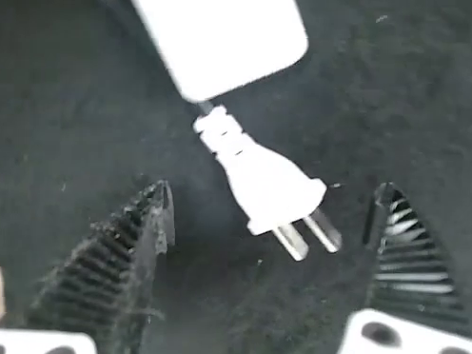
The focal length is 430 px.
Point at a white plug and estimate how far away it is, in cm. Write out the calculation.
Location: (274, 192)
Opposite edges: (246, 213), (286, 159)
Span in pixels = √((286 - 246)² + (213 - 159)²) = 67 px
True span ≈ 2.1 cm
Distance = focal length × true span / span in pixels = 430 × 2.1 / 67 = 13.5 cm
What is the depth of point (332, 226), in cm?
13.7
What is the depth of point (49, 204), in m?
0.131
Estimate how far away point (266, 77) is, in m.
0.115
